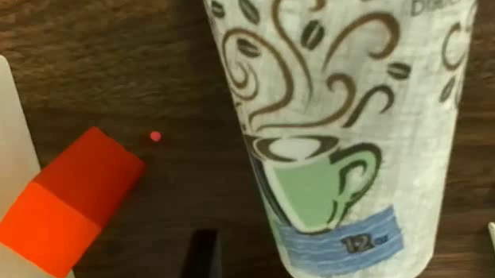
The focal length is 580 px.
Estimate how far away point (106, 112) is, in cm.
24.3
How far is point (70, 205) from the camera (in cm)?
19.7
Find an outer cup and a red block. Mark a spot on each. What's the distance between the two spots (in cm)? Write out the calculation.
Outer cup: pixel (347, 99), depth ≈ 15.7 cm
Red block: pixel (72, 202), depth ≈ 19.8 cm
Gap in the image plane ≈ 9.3 cm
Depth gap = 19.8 − 15.7 = 4.1 cm
Total distance = √(gap in the image plane² + depth gap²) = √(9.3² + 4.1²) = 10.2 cm
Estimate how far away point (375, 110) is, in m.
0.159
